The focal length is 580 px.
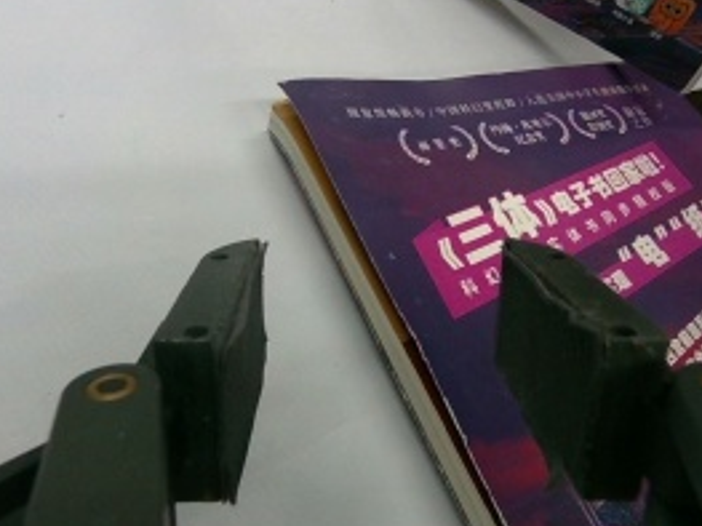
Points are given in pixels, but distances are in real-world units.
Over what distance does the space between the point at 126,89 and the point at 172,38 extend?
3.0cm

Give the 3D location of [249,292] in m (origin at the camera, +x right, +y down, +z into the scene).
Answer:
(-0.015, 0.004, 0.087)

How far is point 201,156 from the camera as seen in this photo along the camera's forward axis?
0.553ft

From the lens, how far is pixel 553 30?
0.274m

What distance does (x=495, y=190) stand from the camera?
0.591ft

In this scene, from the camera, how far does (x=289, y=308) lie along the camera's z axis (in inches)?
5.94

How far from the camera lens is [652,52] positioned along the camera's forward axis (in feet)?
0.770

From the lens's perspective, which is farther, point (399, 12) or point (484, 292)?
point (399, 12)

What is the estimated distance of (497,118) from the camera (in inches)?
7.90

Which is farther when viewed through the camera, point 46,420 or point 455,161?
point 455,161

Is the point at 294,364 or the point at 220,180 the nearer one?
the point at 294,364

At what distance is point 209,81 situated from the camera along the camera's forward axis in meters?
0.186

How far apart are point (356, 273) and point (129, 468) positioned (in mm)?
101

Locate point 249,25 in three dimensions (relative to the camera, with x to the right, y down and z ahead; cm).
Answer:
(-3.7, -8.7, 20.7)

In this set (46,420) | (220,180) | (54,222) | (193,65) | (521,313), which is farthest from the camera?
(193,65)

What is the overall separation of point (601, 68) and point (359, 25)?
104mm

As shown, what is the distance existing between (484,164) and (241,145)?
7.7 centimetres

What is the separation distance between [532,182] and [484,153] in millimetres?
18

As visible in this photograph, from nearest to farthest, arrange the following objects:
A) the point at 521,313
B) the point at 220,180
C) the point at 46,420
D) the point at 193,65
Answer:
the point at 521,313 → the point at 46,420 → the point at 220,180 → the point at 193,65

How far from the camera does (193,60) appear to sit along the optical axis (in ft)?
0.619

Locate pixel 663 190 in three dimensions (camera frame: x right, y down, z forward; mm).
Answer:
(113, -26, 211)

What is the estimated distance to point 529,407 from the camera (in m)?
0.090

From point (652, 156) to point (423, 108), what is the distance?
0.317 ft
